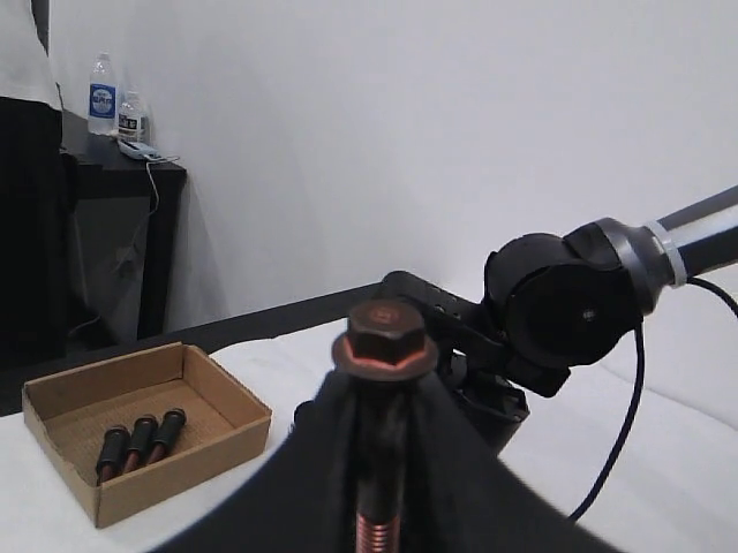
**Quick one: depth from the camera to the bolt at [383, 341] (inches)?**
about 3.8in

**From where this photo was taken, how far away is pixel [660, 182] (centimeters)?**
about 69.7cm

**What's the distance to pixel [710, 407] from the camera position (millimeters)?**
about 716mm

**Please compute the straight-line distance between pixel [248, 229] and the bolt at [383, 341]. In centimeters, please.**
about 124.3cm

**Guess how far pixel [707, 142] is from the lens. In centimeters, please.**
about 65.5cm

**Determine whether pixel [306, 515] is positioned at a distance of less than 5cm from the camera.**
no

